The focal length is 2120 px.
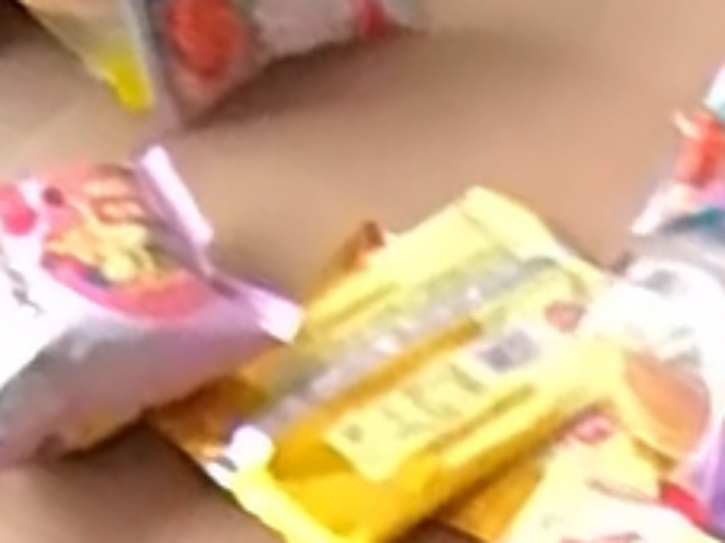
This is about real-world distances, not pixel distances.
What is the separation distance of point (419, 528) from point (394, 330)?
3.11 inches

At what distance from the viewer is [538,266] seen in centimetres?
72.4

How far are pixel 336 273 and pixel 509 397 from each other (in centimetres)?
9.1

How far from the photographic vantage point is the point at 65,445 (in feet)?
2.211

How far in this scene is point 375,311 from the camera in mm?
708

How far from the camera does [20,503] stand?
66.8 centimetres

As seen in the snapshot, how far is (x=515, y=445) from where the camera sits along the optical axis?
66.6 centimetres

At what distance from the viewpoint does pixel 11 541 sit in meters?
0.658

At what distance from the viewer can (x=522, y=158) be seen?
84.4cm

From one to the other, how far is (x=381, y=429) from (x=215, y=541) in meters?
0.062

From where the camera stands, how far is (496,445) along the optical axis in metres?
0.666

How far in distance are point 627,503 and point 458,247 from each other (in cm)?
13.4

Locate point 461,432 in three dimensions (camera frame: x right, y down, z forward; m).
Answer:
(0.031, 0.051, 0.670)

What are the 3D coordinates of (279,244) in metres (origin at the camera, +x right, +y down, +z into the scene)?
(-0.031, -0.010, 0.801)

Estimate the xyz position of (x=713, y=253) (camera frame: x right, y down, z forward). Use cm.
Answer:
(11.1, -0.5, 66.4)

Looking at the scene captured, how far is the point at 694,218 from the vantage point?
2.220 ft
